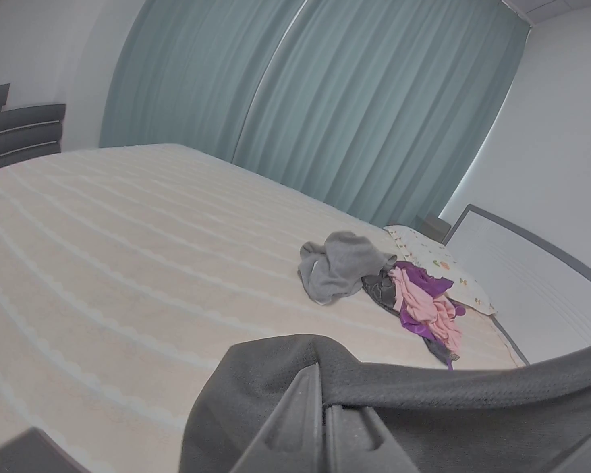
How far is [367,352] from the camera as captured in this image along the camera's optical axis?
1.048 feet

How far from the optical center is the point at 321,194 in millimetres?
1604

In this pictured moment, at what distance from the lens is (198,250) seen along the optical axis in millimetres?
410

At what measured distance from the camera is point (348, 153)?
4.809 ft

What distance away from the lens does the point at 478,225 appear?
3.202 feet

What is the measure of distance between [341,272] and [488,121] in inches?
74.29

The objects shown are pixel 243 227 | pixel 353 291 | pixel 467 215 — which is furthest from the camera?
pixel 467 215

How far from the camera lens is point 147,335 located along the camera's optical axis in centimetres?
21.7

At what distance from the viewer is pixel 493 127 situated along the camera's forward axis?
1117 mm

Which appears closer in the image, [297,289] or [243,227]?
[297,289]

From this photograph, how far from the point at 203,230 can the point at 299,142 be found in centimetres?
124.3

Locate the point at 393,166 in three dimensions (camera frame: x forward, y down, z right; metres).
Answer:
(1.436, -0.543, 0.719)

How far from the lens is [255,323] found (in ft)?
0.99

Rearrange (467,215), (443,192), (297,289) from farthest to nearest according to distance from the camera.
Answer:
(443,192) → (467,215) → (297,289)

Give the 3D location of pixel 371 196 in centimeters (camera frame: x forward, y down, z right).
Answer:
(154.8, -31.8, 57.7)

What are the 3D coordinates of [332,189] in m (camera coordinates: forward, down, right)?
(1.574, -0.365, 0.280)

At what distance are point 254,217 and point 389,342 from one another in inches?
20.37

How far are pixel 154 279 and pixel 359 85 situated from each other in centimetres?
164.1

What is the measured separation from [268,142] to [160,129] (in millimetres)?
1014

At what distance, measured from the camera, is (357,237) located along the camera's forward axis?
0.48 meters

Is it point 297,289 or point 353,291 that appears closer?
point 297,289

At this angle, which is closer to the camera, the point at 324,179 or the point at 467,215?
the point at 467,215

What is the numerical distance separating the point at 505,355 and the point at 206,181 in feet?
4.32
